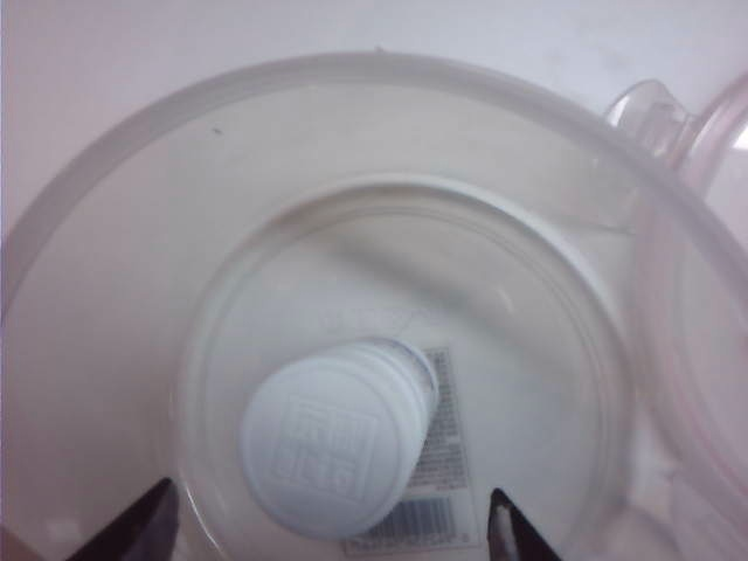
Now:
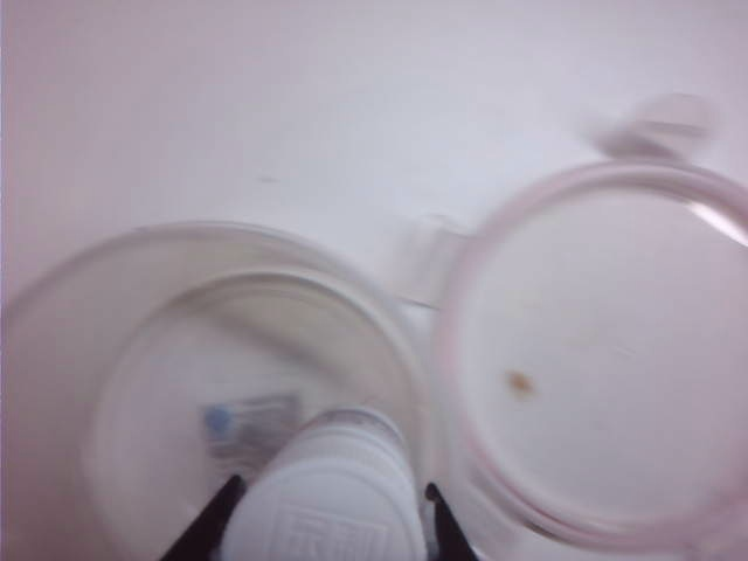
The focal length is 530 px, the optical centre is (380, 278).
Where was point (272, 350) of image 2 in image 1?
[407, 287]
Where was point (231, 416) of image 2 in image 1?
hidden
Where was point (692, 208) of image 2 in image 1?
out of view
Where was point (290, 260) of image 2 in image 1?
[431, 164]
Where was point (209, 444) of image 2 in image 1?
hidden
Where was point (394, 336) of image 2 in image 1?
[581, 270]
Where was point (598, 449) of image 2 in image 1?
out of view
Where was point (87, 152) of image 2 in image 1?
[166, 29]
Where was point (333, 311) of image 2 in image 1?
[492, 235]
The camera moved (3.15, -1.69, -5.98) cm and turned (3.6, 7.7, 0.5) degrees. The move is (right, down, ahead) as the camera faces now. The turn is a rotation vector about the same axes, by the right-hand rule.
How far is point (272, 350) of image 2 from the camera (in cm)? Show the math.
Same point in image 1: (407, 287)
Lens distortion: small
Without the rotation = (407, 287) rotated by (-3.6, -7.7, -0.5) degrees = (336, 321)
Parallax in x = 336 - 272 = 64 px
Pixels from centre = 336 - 380 = -44 px
Depth = (focal length · move right - pixels from centre · move ahead) / parallax = (530 · 3.15 - (-44) · (-5.98)) / 64 = (1669.5 - 263.12) / 64 = 1406.38 / 64 = 22.0 cm
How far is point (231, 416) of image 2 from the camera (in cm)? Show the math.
Same point in image 1: hidden, so can't triangulate
Depth by eye ≈ 22.2 cm
